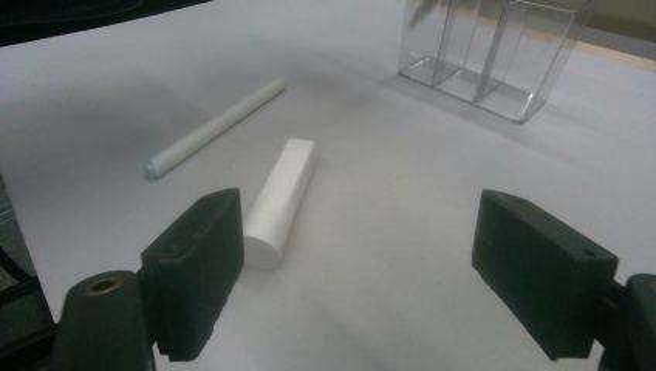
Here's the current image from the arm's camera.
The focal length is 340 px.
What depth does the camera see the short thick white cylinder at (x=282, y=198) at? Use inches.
7.2 in.
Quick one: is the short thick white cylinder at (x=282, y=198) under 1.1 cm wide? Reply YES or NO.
NO.
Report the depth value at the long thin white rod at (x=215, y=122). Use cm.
25.6 cm.
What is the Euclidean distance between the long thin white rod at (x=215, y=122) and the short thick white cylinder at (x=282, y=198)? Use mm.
109 mm.
